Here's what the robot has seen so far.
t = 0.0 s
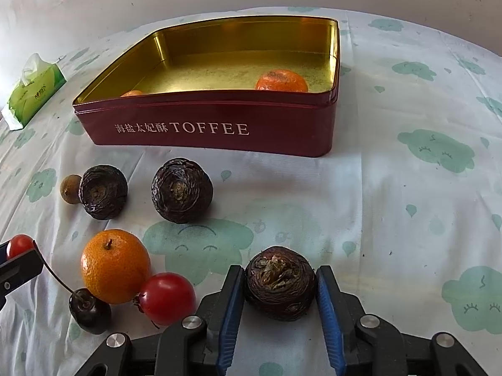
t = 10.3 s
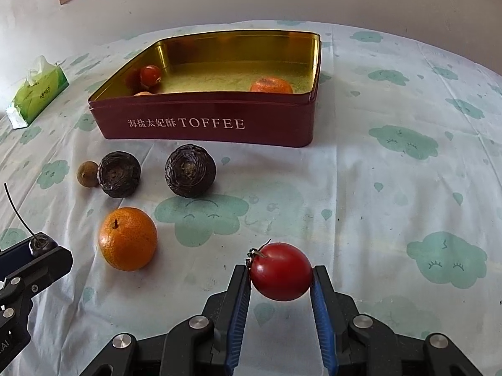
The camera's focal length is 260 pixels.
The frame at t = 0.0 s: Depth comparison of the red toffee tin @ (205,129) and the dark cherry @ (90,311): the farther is the red toffee tin.
